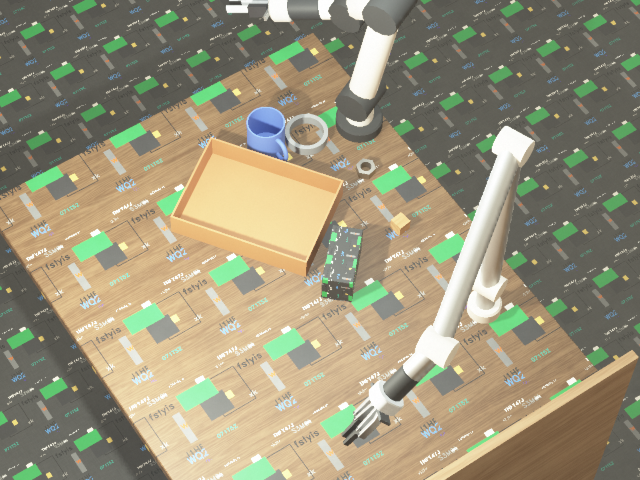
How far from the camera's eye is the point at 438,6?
501.6cm

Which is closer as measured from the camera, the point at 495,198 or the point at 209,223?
the point at 495,198

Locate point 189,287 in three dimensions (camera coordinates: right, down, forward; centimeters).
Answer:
(-27.4, 10.0, 373.7)

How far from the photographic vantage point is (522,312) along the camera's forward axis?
372.2 cm

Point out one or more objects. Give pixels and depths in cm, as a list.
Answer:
- nut [365,173]: 387.3 cm
- bin [257,206]: 384.3 cm

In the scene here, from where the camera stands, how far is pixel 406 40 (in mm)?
4950

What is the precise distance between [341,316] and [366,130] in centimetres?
45.4

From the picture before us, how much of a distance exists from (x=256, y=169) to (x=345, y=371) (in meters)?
0.528

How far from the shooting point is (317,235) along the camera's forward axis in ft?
12.280

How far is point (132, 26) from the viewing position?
4.956 m

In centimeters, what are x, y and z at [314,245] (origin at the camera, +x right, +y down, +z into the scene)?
(-1.2, 1.2, 373.3)

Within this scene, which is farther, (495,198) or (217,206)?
(217,206)

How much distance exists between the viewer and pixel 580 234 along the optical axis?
462.7 centimetres

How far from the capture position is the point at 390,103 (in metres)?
4.835

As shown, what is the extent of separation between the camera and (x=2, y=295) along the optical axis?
4.495m

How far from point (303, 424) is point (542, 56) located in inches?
68.52

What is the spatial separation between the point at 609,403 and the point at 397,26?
0.873m

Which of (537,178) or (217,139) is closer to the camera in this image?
(217,139)
